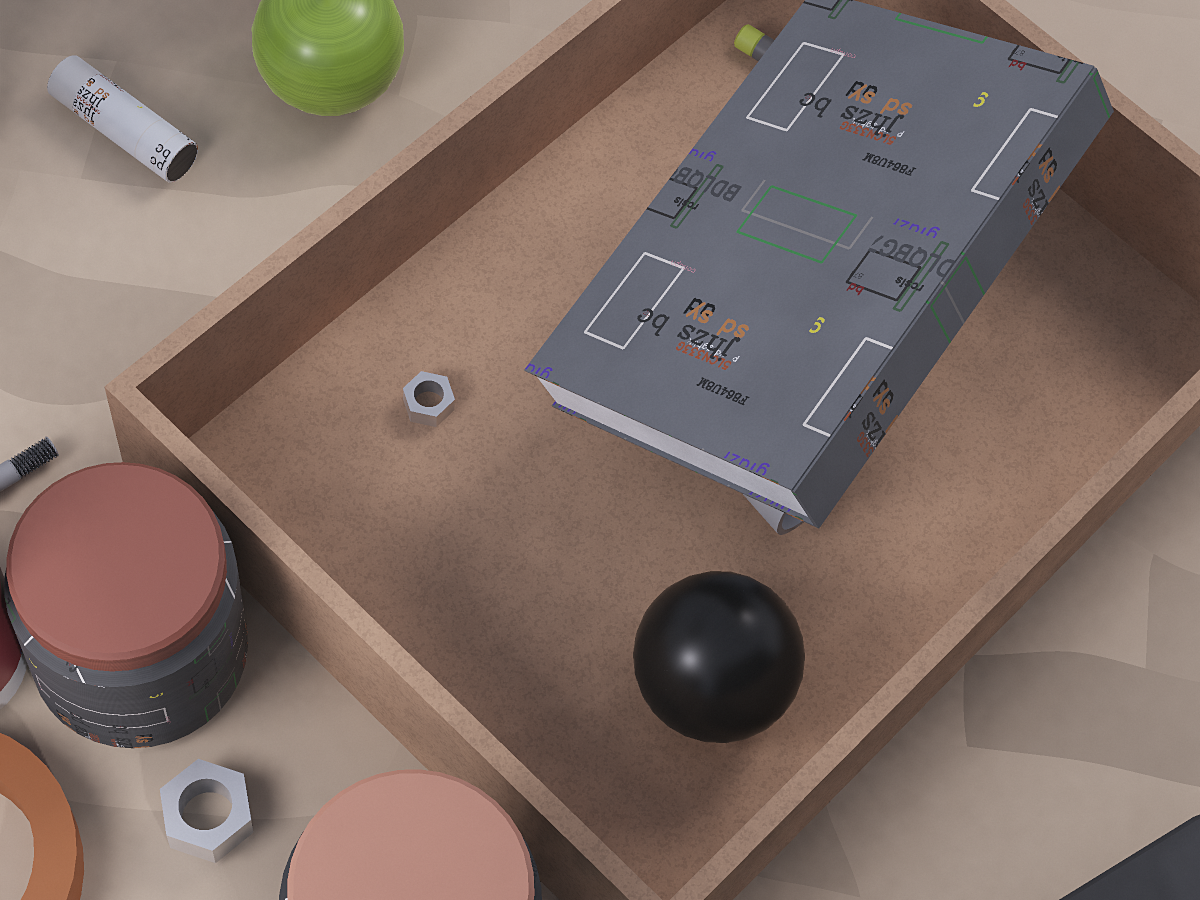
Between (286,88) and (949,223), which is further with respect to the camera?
(286,88)

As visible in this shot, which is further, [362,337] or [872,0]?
[872,0]

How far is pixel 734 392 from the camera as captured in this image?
2.927ft

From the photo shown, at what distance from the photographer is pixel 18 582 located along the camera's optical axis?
86.3 cm

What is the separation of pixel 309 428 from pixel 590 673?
15.8 cm

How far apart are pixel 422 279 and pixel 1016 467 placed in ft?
0.874

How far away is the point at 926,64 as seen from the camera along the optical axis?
94.3cm

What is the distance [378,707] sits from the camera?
934 mm

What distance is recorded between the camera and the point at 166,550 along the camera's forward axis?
0.872 meters

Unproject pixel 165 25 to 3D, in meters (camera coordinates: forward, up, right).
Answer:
(1.086, 0.192, -0.197)

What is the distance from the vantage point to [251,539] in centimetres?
90.8

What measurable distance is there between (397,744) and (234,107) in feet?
1.008

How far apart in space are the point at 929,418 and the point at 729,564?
11.2 centimetres

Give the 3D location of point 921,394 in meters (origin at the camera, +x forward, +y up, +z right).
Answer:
(1.028, 0.024, 0.138)

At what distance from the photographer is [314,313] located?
100.2 cm

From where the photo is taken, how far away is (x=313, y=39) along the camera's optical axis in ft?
3.347

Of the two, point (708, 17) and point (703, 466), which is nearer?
point (703, 466)
